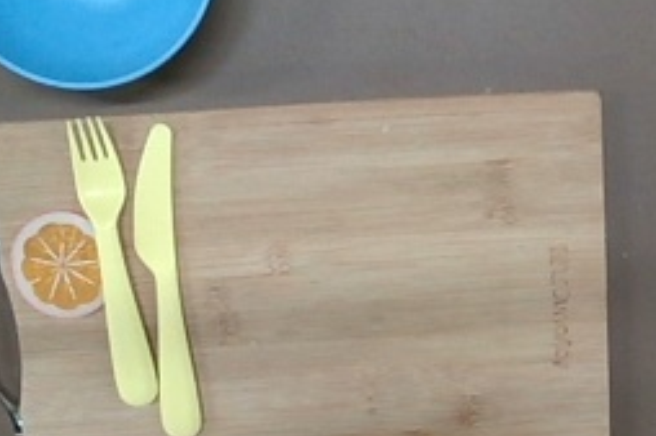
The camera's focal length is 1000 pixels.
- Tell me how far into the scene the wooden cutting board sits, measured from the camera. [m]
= 0.54
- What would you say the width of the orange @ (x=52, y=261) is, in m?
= 0.05
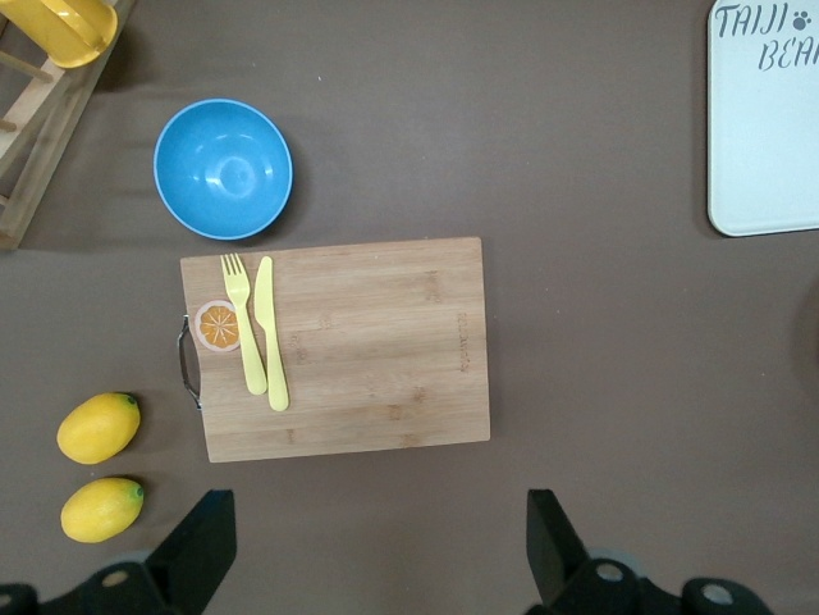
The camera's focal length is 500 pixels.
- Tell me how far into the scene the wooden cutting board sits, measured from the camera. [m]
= 0.55
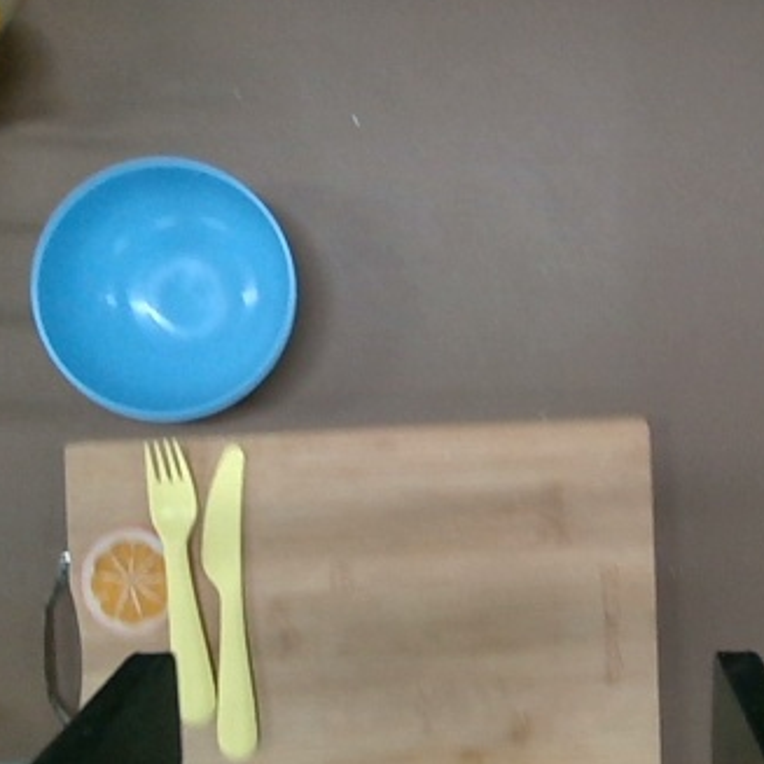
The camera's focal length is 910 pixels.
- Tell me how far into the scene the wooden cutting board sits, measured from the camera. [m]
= 0.51
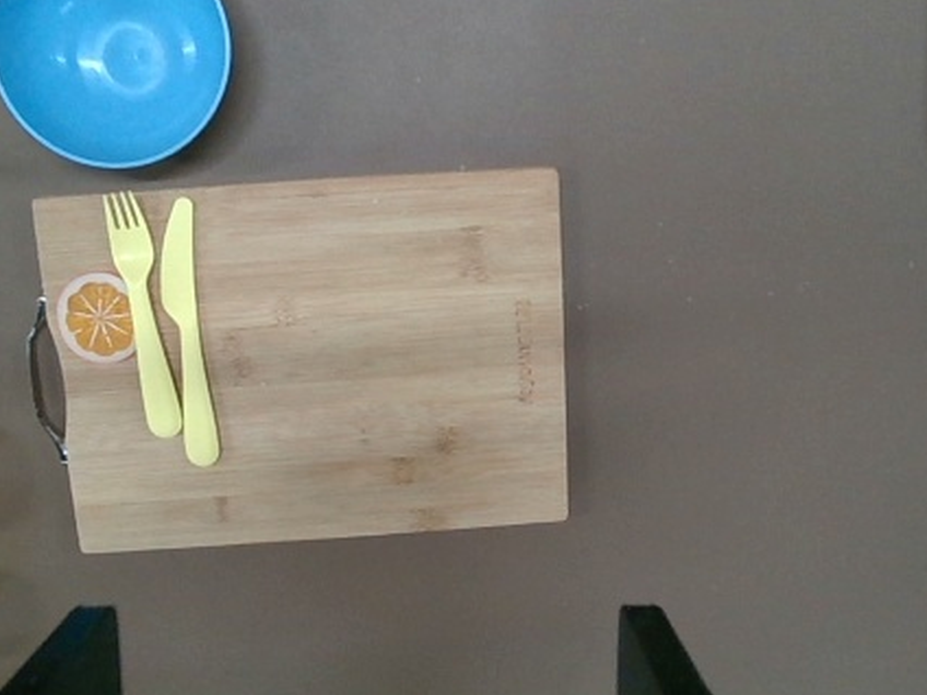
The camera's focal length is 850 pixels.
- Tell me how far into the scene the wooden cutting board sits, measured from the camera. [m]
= 0.54
